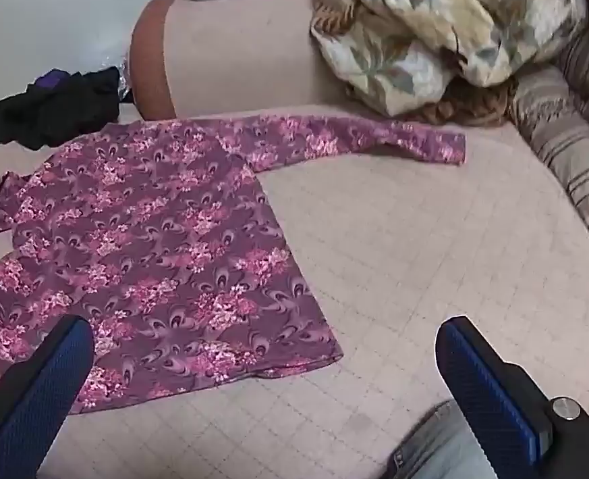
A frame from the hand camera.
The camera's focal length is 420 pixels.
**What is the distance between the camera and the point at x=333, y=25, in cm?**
around 75.6 cm

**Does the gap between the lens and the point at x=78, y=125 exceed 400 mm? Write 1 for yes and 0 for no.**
1

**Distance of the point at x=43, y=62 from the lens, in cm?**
around 103.6 cm

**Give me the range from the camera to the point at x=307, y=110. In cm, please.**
around 84.1 cm

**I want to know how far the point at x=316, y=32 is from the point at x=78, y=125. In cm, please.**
around 54.7 cm

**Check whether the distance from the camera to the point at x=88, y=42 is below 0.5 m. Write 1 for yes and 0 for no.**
0

